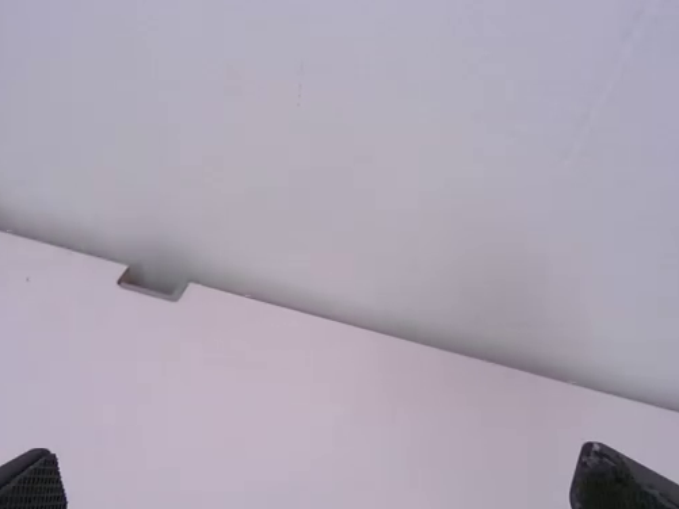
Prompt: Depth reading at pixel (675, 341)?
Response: ~487 mm

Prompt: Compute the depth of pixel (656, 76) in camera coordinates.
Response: ~362 mm

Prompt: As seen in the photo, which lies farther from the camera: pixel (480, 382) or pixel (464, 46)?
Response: pixel (480, 382)

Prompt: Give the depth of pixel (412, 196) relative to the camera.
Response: ~448 mm

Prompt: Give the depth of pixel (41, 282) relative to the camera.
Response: ~492 mm

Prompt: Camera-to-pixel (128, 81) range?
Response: ~433 mm

